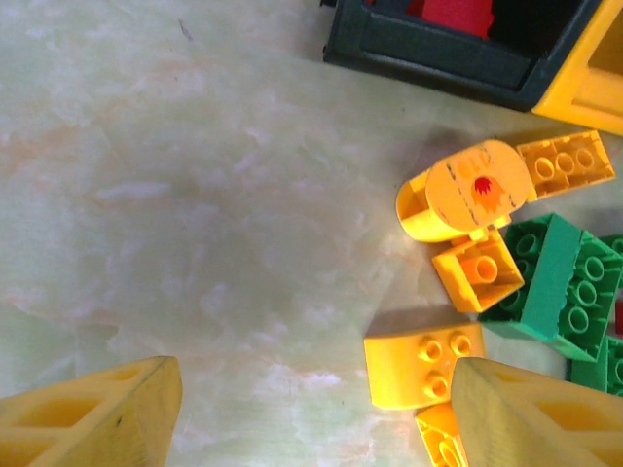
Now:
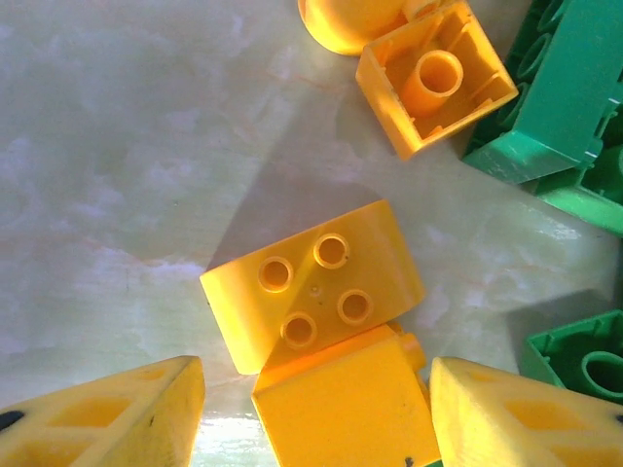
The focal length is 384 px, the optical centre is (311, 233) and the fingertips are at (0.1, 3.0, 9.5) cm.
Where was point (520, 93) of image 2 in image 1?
[525, 285]
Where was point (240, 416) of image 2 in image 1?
out of view
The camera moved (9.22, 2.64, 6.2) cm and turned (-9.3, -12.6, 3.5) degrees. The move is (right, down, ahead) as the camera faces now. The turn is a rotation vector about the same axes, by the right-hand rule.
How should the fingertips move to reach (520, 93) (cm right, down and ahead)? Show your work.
Same point in image 1: (525, 285)
Lens distortion: small
Without the rotation = (525, 285) rotated by (9.3, 12.6, -3.5) degrees = (653, 207)
Shift in x = 653 - 520 = 133 px
Pixels from centre = 653 - 311 = 342 px
Depth = (focal length × move right - pixels from centre × move ahead) / shift = (384 × 9.22 - 342 × 6.2) / 133 = (3540.48 - 2120.4) / 133 = 1420.08 / 133 = 10.7 cm
Right of the camera = (x - centre x) × depth / focal length = (520 - 311) × 10.7 / 384 = 5.8 cm
Down from the camera = (y - centre y) × depth / focal length = (93 - 233) × 10.7 / 384 = -3.9 cm
From the fingertips = (right, down, depth) - fingertips = (5.8, -3.9, 10.7) - (0.1, 3.0, 9.5) = (5.7, -6.9, 1.2) cm
Would the fingertips close on that exact spot? no
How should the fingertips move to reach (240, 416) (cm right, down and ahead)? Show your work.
Same point in image 1: out of view, so can't triangulate
Depth ≈ 12.1 cm
Right of the camera = (x - centre x) × depth / focal length = (240 - 311) × 12.1 / 384 = -2.2 cm
Down from the camera = (y - centre y) × depth / focal length = (416 - 233) × 12.1 / 384 = 5.8 cm
From the fingertips = (right, down, depth) - fingertips = (-2.2, 5.8, 12.1) - (0.1, 3.0, 9.5) = (-2.3, 2.8, 2.6) cm
Would the fingertips close on that exact spot? no
